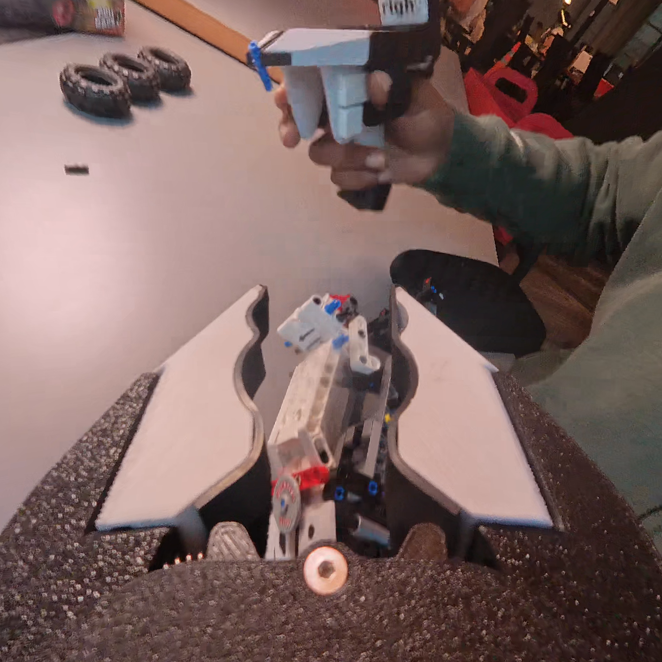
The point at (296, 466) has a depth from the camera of 175 mm.
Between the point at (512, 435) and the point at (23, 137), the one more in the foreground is the point at (512, 435).
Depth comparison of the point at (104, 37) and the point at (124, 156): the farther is the point at (104, 37).
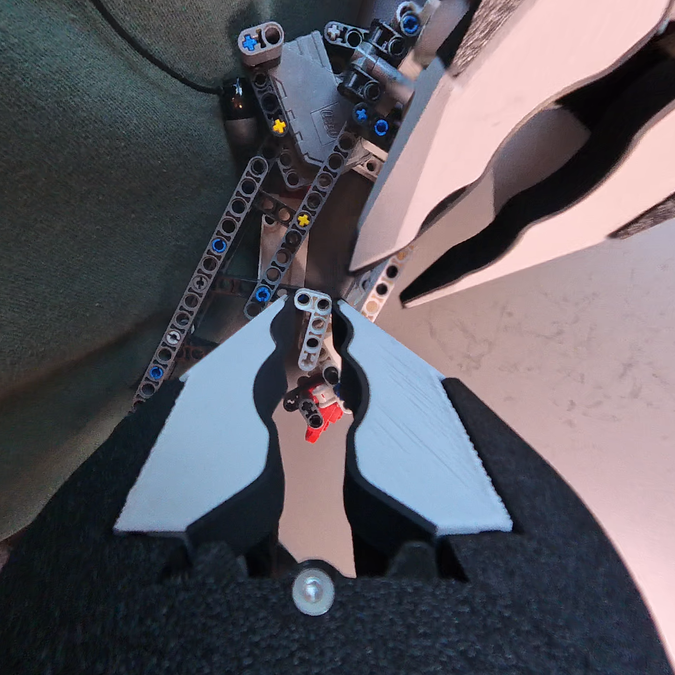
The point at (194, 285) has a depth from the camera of 145 mm.
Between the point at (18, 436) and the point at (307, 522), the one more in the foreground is the point at (18, 436).
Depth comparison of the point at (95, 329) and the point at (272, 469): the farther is the point at (95, 329).
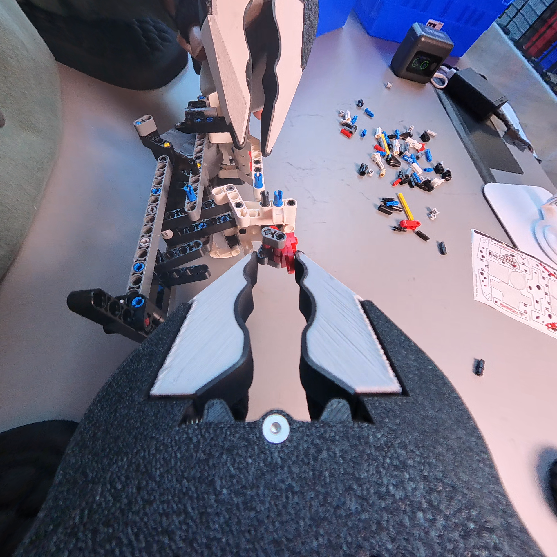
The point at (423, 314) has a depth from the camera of 233 mm.
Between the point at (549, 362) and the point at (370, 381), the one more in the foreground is the point at (370, 381).
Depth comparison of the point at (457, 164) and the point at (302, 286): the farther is the point at (457, 164).
